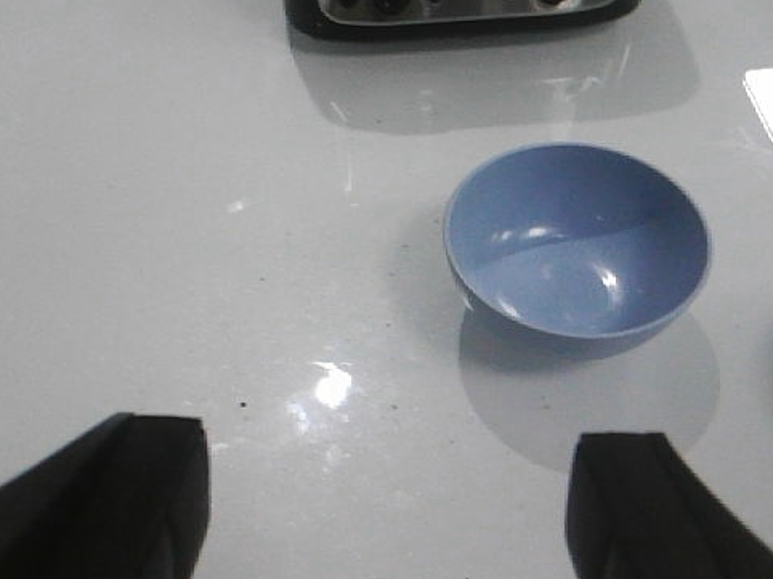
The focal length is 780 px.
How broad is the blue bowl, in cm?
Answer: About 13.2 cm
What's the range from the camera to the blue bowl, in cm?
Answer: About 45.9 cm
